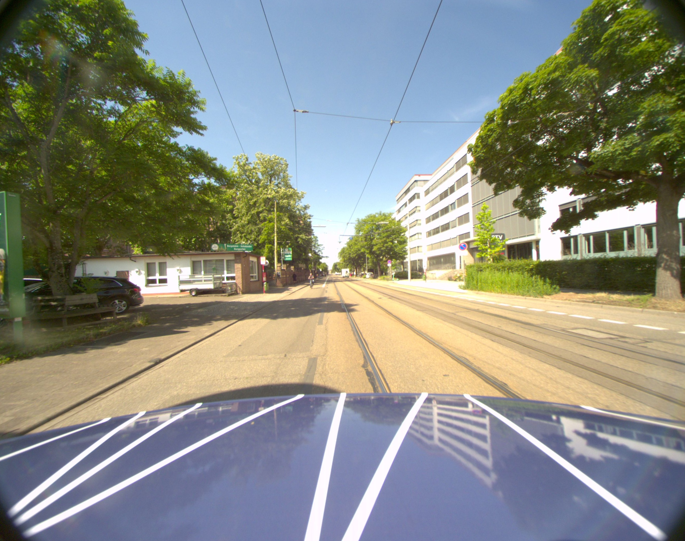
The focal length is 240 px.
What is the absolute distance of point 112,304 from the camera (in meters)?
10.0

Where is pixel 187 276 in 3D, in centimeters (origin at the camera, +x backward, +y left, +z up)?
(-1896, 1232, -25)

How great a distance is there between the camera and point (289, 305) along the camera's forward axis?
13.0 m

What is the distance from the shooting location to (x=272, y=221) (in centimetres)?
4031

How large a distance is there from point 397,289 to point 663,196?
48.3ft

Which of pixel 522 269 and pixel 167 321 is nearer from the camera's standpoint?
pixel 167 321

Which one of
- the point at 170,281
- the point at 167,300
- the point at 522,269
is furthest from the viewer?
the point at 170,281

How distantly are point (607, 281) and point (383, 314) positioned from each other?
486 inches

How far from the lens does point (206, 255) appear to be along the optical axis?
19.4 m

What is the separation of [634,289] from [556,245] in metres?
14.0

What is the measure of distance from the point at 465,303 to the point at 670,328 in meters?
5.79

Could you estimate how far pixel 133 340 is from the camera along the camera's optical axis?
255 inches

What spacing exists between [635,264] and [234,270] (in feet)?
78.4

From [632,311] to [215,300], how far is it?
19707 millimetres

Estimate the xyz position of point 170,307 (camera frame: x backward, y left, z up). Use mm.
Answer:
(-13033, 9405, -1860)

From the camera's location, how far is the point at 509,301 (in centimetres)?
1214

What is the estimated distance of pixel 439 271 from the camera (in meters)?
39.5

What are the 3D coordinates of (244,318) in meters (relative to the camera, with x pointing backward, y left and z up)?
(-9.55, 3.96, -1.80)

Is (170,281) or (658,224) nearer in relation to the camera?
(658,224)

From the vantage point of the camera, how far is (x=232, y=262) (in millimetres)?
19552

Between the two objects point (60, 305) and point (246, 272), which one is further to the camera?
point (246, 272)

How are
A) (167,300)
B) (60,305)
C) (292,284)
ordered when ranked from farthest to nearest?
(292,284) > (167,300) > (60,305)

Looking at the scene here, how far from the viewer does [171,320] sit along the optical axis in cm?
911
